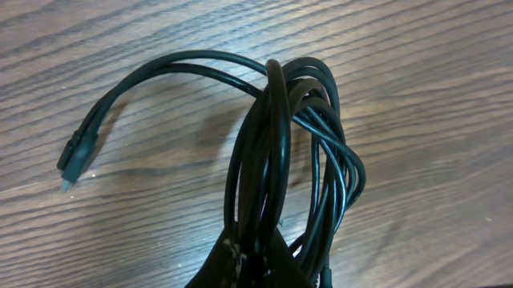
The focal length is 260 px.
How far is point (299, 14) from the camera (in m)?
0.188
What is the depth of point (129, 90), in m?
0.170
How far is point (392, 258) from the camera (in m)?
0.231
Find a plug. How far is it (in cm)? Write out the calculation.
Pixel: (78, 149)
Edges: (60, 189), (87, 133)
Size in the image = √((87 − 60)² + (189 − 133)²) = 62 px
True size ≈ 4.1 cm
Distance from the camera = focal length × true size ÷ size in the image = 260 × 4.1 ÷ 62 = 17.2 cm
